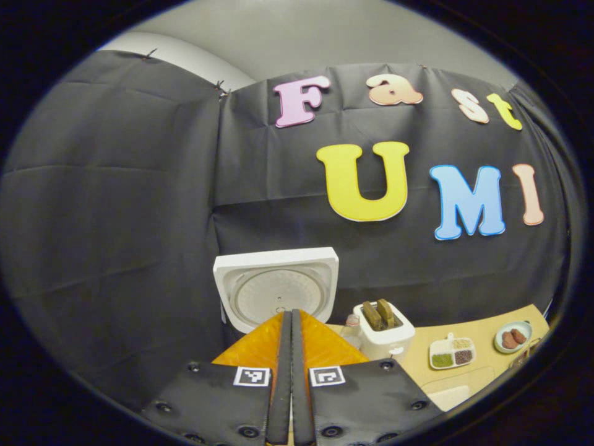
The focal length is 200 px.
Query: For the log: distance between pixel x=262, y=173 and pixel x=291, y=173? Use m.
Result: 0.137 m
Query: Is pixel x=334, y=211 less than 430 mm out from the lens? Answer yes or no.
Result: No
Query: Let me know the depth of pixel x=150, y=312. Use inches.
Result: 20.0 in
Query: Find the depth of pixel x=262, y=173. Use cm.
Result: 81.9 cm
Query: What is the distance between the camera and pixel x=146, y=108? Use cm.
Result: 50.4 cm
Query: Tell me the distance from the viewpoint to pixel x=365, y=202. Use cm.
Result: 67.7 cm
